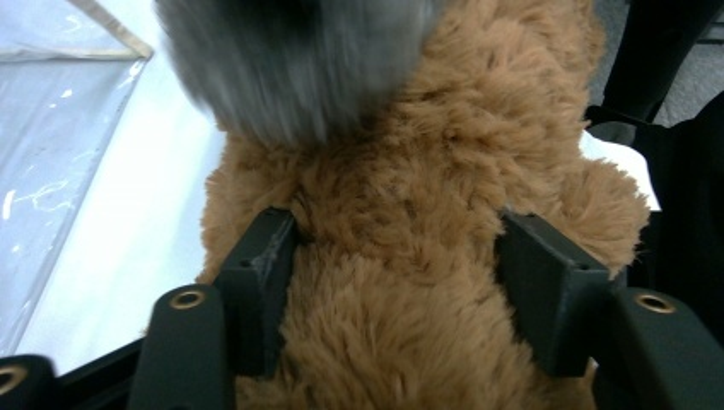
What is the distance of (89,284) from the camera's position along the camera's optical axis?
8.20 inches

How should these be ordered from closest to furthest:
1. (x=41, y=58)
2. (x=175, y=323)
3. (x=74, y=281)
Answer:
1. (x=175, y=323)
2. (x=74, y=281)
3. (x=41, y=58)

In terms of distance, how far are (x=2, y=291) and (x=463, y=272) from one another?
0.263 m

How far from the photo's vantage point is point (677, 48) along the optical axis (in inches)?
14.73

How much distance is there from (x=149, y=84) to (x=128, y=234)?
11.6 cm

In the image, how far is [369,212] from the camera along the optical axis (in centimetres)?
9.2

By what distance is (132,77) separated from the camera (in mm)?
270

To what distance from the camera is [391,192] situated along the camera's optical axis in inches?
3.60

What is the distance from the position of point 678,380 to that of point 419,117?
6.9cm

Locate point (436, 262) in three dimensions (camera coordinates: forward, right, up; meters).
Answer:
(0.089, 0.018, -0.014)

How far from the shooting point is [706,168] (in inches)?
9.68

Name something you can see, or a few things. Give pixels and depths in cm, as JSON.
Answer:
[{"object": "brown plush", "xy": [402, 257], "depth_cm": 8.9}]

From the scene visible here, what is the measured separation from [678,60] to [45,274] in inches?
22.88

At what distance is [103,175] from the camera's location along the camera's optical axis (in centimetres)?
23.8

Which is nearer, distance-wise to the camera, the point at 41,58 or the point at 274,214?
the point at 274,214

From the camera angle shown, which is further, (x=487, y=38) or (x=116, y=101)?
(x=116, y=101)

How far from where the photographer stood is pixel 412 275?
8.8 centimetres

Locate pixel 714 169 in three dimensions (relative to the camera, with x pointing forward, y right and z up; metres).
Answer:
(0.239, 0.229, 0.023)
